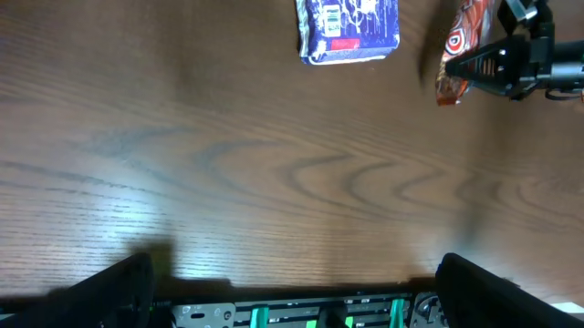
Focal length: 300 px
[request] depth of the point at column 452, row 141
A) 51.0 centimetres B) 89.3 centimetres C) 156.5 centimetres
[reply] A)
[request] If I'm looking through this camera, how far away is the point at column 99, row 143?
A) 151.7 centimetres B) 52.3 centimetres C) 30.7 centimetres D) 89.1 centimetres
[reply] C)
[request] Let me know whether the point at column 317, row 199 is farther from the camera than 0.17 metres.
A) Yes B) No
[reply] A)
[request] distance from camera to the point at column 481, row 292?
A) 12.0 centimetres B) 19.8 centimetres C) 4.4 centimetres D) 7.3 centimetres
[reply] D)
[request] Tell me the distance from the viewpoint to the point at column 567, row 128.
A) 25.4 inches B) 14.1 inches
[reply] A)
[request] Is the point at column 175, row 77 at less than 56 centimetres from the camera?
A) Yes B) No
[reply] A)
